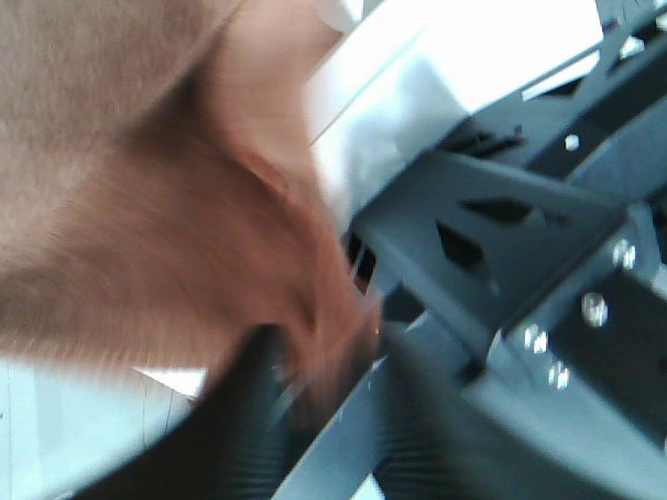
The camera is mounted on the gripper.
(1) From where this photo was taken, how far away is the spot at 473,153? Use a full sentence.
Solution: Along the camera's viewing axis, the spot at 473,153 is 37.9 centimeters out.
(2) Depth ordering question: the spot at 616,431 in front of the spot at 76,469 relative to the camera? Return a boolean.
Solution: true
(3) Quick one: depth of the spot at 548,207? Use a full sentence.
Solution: The depth at the spot at 548,207 is 25.2 centimeters.
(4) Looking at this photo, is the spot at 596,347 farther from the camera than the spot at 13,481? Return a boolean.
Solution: false
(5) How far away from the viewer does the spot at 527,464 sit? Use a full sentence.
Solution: The spot at 527,464 appears at a camera distance of 7.0 centimeters.
